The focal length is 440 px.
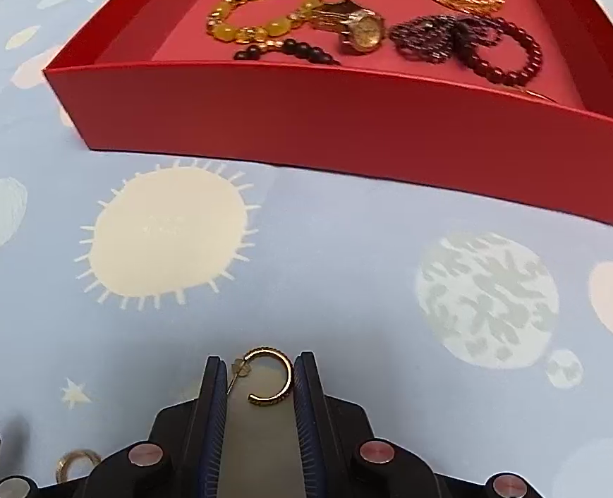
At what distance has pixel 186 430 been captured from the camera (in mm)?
84

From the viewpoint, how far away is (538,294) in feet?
0.442

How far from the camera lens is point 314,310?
137 millimetres

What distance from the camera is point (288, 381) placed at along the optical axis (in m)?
0.123

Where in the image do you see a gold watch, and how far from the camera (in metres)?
(362, 28), 0.197 metres

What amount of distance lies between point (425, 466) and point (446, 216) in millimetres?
99

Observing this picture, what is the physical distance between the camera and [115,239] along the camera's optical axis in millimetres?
154

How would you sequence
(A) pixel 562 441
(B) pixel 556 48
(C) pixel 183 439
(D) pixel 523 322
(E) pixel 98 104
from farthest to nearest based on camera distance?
(B) pixel 556 48 → (E) pixel 98 104 → (D) pixel 523 322 → (A) pixel 562 441 → (C) pixel 183 439

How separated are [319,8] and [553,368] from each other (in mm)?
210

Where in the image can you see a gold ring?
(75, 462)

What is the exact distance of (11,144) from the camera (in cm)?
19.1

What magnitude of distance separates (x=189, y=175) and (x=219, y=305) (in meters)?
0.060

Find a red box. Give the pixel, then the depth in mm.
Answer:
(365, 128), 142 mm

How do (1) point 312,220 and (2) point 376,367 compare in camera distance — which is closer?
(2) point 376,367

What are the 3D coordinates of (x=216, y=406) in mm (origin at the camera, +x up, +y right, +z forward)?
(-37, -20, 96)

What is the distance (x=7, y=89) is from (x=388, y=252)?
0.255 metres

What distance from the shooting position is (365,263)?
14.5 centimetres

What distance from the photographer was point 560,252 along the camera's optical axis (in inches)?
5.61

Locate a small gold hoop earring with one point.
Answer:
(268, 378)

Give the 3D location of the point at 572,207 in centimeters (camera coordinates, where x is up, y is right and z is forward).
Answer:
(1.7, 10.4, 14.7)

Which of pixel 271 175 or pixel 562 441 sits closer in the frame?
pixel 562 441
